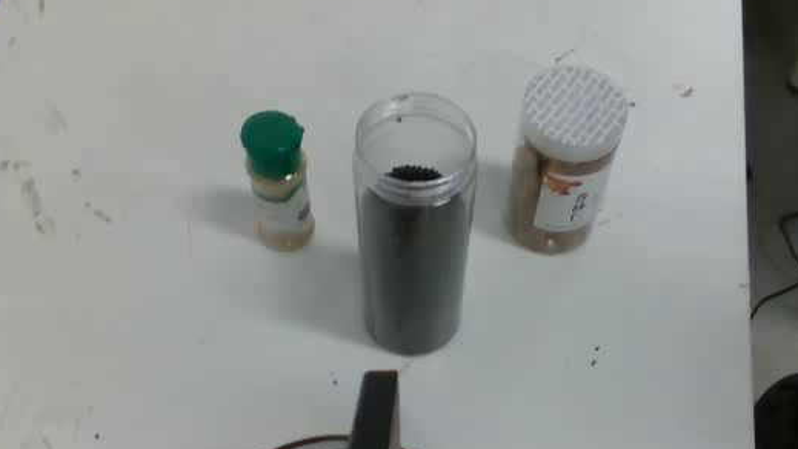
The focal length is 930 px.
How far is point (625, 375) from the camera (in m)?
0.596
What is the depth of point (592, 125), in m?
0.551
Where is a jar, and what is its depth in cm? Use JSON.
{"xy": [575, 109], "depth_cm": 55.7}
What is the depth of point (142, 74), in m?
0.710
